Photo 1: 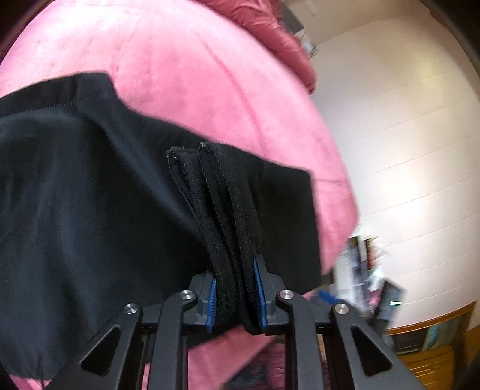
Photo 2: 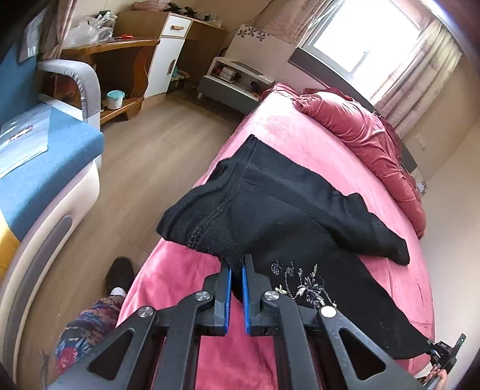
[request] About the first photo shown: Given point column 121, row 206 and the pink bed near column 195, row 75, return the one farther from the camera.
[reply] The pink bed near column 195, row 75 is further away.
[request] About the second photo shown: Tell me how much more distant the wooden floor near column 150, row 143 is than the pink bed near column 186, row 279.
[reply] Just about 69.7cm.
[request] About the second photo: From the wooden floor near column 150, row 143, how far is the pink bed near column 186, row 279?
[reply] Close to 92.0cm.
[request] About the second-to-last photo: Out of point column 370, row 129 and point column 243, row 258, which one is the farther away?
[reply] Point column 370, row 129 is further away.
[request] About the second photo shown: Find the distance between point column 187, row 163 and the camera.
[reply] Somewhere near 92.7cm.
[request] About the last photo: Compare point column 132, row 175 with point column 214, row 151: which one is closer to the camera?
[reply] Point column 132, row 175 is the nearer one.
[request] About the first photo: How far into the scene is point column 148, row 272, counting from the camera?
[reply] 13.1cm from the camera.
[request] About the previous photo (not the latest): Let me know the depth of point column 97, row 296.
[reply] It's 9.7cm away.
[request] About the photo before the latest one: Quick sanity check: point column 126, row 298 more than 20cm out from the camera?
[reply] no
